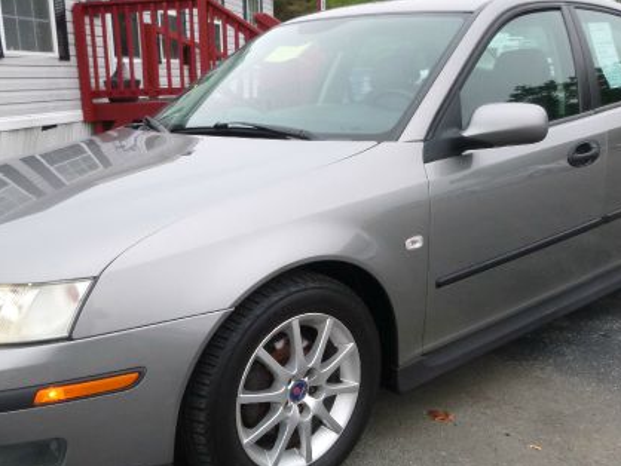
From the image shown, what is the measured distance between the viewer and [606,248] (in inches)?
133

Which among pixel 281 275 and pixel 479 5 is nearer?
pixel 281 275

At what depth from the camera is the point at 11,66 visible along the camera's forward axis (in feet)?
24.5

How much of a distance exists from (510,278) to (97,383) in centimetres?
167

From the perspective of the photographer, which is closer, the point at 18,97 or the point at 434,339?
the point at 434,339

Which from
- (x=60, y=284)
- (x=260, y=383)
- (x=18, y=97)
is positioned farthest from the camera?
(x=18, y=97)

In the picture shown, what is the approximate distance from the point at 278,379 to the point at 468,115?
47.9 inches

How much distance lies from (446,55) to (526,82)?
478 millimetres

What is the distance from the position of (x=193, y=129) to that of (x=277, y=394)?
124cm

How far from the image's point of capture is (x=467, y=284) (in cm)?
269

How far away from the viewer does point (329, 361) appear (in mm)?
2345

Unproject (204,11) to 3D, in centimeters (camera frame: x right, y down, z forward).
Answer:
(-111, -231, 782)

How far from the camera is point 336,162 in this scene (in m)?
2.38

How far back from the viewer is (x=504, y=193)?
9.08 feet

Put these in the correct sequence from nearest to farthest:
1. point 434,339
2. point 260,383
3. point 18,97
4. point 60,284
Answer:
point 60,284 < point 260,383 < point 434,339 < point 18,97

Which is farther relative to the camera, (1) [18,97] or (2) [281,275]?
(1) [18,97]

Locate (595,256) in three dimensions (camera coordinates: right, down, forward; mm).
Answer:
(1246, 103, 3321)

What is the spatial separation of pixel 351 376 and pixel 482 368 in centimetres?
108

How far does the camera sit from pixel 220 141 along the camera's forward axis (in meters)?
2.72

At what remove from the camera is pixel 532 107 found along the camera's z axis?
256 cm

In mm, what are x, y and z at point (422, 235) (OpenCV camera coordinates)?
(370, 8, 2485)

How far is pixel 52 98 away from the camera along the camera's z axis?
8162mm

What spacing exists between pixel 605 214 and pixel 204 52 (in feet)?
17.9
